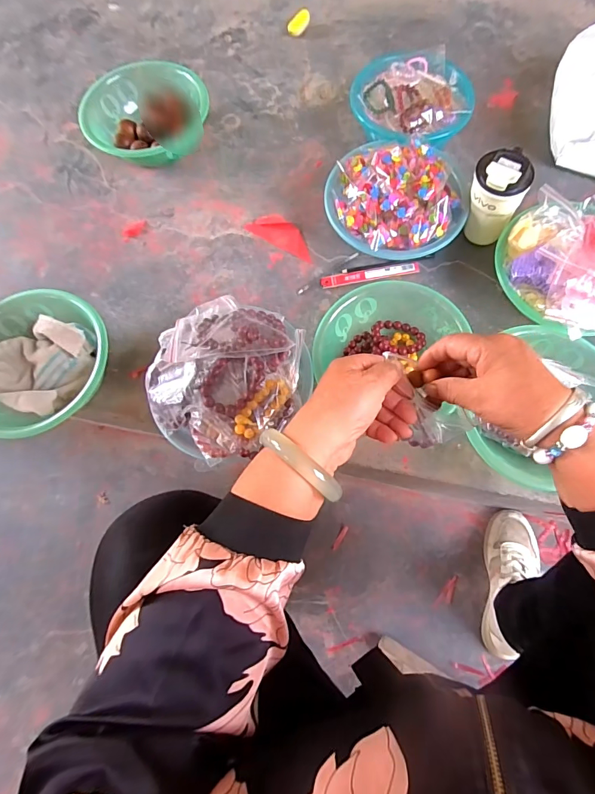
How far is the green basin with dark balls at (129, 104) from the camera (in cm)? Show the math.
Opposite edges: (77, 111), (209, 111)
Real size ≈ 25.8 cm
Apparent size = 209 - 77 = 132 px
Focal length ≈ 390 px
Depth = focal length * real size / apparent size = 390 * 25.8 / 132 = 76.2 cm
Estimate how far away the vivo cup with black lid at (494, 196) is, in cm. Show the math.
Opposite edges: (517, 148), (471, 242)
Real size ≈ 17.6 cm
Apparent size = sqrt((517 - 471)^2 + (242 - 148)^2) = 105 px
Depth = focal length * real size / apparent size = 390 * 17.6 / 105 = 65.4 cm
